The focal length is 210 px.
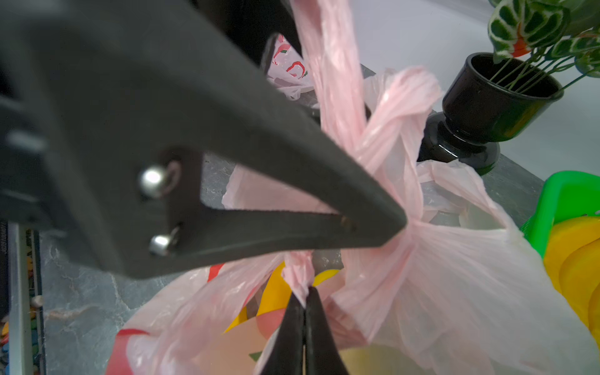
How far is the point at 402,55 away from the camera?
1.715 ft

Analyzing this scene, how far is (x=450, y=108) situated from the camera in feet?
0.811

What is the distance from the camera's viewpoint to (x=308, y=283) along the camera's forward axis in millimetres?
90

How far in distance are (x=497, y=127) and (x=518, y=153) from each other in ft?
0.976

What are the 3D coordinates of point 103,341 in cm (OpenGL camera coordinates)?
(-19.8, -14.9, -21.0)

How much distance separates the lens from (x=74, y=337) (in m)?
0.210

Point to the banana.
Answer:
[275,291]

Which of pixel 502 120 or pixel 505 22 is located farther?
pixel 502 120

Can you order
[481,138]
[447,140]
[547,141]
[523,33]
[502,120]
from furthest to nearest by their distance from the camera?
1. [547,141]
2. [447,140]
3. [481,138]
4. [502,120]
5. [523,33]

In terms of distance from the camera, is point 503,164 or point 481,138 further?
point 503,164

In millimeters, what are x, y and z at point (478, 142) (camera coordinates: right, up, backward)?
(211, 45, -250)

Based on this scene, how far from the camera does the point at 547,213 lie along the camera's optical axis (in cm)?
22.5

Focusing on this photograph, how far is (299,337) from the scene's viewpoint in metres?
0.067

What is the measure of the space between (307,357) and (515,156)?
570 millimetres

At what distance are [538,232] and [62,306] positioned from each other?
49.9 cm

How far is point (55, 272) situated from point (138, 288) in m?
0.099

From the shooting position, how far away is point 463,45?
16.58 inches

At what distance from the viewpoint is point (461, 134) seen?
25.4cm
